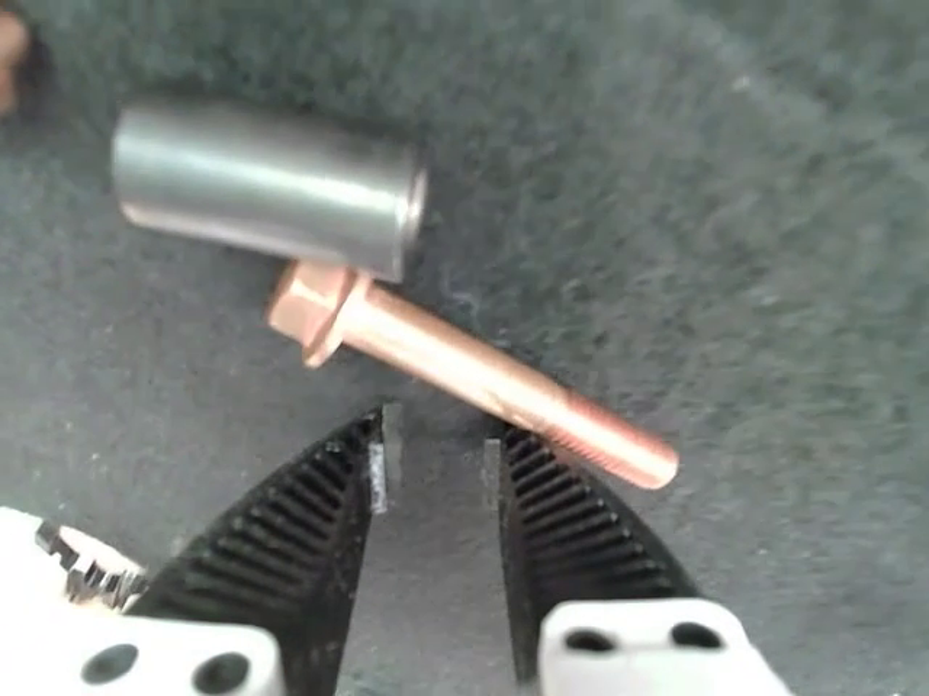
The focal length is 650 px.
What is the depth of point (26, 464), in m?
0.20
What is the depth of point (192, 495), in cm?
18.8
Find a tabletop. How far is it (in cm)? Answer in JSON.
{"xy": [755, 218], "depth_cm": 9.6}
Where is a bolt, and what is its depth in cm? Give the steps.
Pixel: (465, 377)
Opposite edges: (274, 297), (650, 435)
Size in pixels = √((650 - 274)² + (435 - 297)²) = 401 px
True size ≈ 7.6 cm
Distance = focal length × true size / size in pixels = 650 × 7.6 / 401 = 12.3 cm
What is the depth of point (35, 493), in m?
0.21
